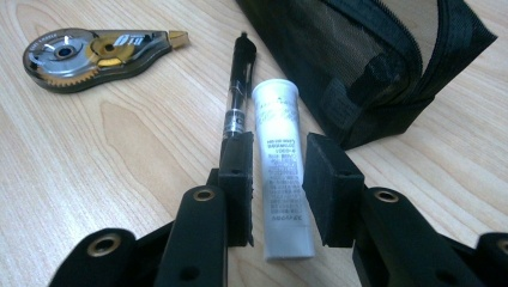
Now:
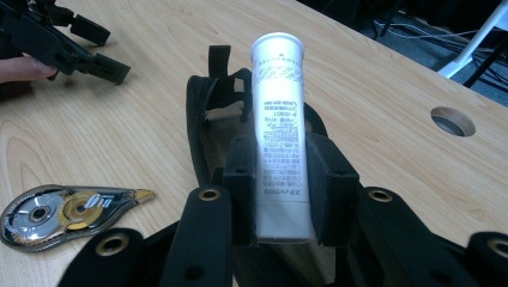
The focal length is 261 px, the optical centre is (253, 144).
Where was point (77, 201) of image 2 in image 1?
[104, 41]
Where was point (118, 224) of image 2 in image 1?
[152, 67]
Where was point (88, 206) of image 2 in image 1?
[117, 44]
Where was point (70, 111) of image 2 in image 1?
out of view
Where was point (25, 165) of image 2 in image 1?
[40, 26]
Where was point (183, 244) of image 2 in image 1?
on the gripper
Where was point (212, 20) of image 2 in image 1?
out of view
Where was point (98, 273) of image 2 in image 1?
on the gripper
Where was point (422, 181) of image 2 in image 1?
[492, 19]
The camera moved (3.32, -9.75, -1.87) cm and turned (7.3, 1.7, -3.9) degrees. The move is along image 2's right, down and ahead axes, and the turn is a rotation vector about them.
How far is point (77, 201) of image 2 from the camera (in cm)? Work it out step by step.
Same point in image 1: (104, 41)
Lens distortion: small
With the camera's turn undone = (104, 41) rotated by (-7.3, -1.7, 3.9) degrees = (106, 67)
Disparity in y = 67 - 201 = -134 px
Pixels from centre = 67 - 144 = -77 px
Depth = (focal length * move down - pixels from centre * move ahead) / disparity = (261 * (-9.75) - (-77) * (-1.87)) / (-134) = (-2544.75 - 143.99) / (-134) = -2688.74 / (-134) = 20.1 cm
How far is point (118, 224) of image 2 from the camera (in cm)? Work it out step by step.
Same point in image 1: (152, 67)
Lens distortion: small
With the camera's turn undone = (152, 67) rotated by (-7.3, -1.7, 3.9) degrees = (151, 95)
Disparity in y = 95 - 224 = -129 px
Pixels from centre = 95 - 144 = -49 px
Depth = (focal length * move down - pixels from centre * move ahead) / disparity = (261 * (-9.75) - (-49) * (-1.87)) / (-129) = (-2544.75 - 91.63) / (-129) = -2636.38 / (-129) = 20.4 cm
